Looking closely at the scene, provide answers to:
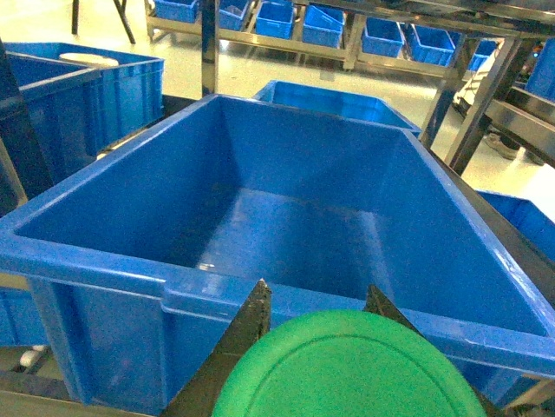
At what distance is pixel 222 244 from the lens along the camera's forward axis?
524 mm

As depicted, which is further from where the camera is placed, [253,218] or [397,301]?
[253,218]

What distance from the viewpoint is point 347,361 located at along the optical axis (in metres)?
0.063

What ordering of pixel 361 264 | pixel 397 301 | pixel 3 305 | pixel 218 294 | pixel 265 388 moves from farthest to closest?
pixel 3 305
pixel 361 264
pixel 397 301
pixel 218 294
pixel 265 388

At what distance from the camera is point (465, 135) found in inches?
36.91

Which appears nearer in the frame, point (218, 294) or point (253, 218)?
point (218, 294)

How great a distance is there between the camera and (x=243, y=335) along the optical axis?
74 millimetres

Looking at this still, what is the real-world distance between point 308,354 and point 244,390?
0.58 inches

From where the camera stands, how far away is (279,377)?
0.062 meters

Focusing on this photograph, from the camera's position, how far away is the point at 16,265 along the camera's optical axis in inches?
7.59

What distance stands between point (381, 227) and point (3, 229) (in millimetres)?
511

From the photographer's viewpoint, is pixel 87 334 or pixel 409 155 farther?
pixel 409 155

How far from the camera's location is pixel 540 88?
89.8 centimetres

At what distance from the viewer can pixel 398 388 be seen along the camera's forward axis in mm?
70

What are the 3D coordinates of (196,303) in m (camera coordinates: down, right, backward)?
(0.046, -0.048, -0.185)

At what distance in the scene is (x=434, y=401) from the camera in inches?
2.46

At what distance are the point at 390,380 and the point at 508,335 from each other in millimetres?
168

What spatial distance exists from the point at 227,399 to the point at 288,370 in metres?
0.012

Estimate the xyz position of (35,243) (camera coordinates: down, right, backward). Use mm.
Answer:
(16, -145, -200)

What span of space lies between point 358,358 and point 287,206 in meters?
0.583

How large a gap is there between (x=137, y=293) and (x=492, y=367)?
0.211 m

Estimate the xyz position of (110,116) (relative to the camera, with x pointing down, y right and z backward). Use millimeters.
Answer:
(-218, -384, -755)

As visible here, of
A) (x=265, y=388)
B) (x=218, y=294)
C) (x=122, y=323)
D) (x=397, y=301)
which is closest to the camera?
(x=265, y=388)
